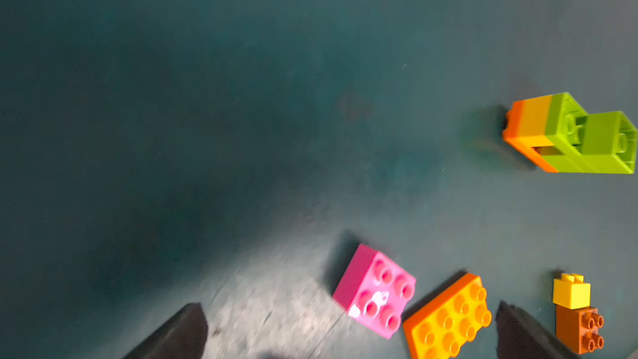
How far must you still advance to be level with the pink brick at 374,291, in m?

around 0.044 m

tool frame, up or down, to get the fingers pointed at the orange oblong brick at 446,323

down

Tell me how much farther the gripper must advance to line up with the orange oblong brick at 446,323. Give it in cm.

around 5.8 cm

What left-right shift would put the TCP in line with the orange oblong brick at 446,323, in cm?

right: 5.6 cm

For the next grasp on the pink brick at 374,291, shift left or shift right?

right

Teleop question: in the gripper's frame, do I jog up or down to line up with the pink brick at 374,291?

down

